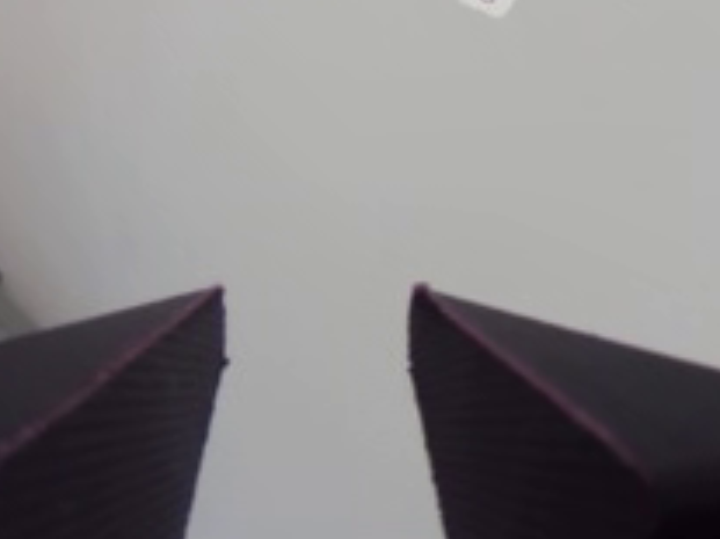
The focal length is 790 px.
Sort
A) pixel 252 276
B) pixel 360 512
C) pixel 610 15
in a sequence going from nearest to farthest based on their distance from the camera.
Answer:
pixel 360 512 < pixel 252 276 < pixel 610 15

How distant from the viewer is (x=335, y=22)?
0.272 meters

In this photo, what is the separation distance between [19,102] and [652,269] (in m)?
0.229

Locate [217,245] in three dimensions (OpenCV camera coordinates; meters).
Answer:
(-0.045, -0.007, 0.246)

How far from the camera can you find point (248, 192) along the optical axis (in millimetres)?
252

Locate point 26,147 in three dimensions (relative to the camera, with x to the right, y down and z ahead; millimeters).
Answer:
(-120, -40, 265)

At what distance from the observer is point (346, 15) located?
27.3 cm

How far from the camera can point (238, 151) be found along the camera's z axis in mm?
258

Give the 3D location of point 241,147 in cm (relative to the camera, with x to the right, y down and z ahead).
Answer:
(-3.9, -4.0, 25.8)

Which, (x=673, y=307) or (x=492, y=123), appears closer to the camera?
(x=673, y=307)

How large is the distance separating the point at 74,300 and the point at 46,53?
0.340ft

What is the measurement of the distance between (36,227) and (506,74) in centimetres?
16.8

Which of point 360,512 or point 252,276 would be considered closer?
point 360,512

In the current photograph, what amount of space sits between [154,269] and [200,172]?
0.036m

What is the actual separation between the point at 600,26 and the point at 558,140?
0.166 ft

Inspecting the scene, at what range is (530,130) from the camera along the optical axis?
0.825 feet

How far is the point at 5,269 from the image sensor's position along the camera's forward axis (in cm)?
24.8

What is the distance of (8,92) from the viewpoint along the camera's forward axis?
274 millimetres

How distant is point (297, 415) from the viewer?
0.226m

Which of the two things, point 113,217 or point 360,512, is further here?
point 113,217

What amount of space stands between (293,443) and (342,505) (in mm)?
23

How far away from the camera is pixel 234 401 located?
229 millimetres

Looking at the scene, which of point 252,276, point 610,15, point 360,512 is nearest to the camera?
point 360,512
